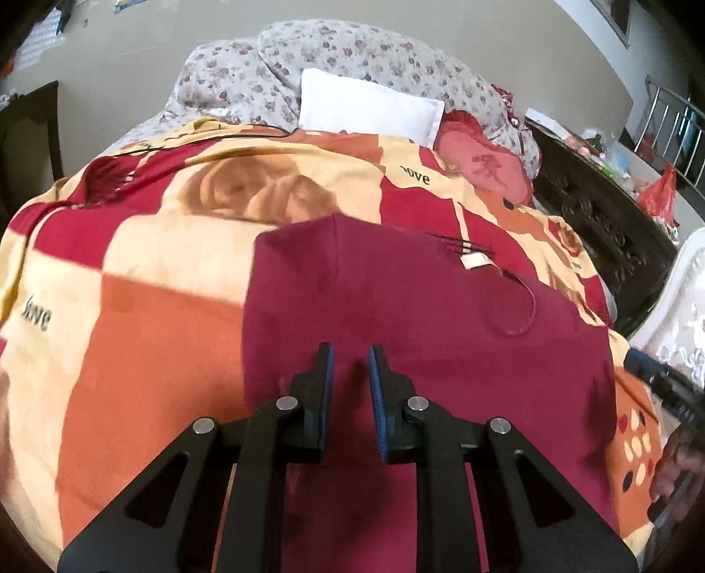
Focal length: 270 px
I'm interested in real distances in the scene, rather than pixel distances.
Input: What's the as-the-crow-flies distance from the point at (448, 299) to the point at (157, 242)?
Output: Approx. 22 cm
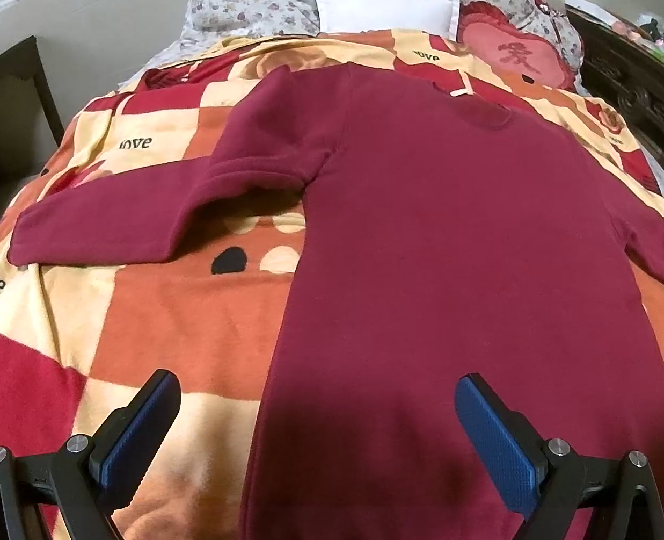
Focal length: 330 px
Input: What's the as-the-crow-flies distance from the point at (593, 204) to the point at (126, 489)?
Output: Approx. 44 cm
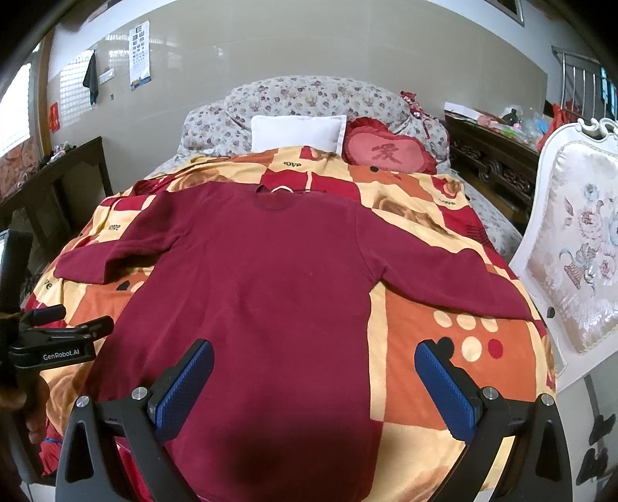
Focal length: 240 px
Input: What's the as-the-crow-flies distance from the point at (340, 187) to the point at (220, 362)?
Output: Approx. 50 cm
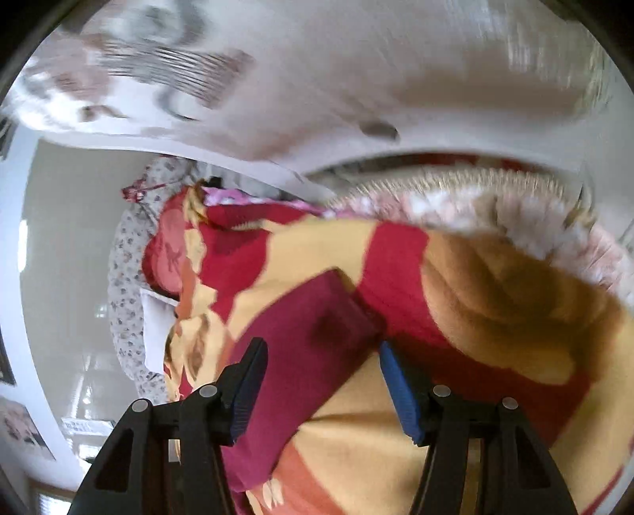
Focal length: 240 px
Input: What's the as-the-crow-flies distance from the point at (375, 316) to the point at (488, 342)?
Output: Approx. 7 cm
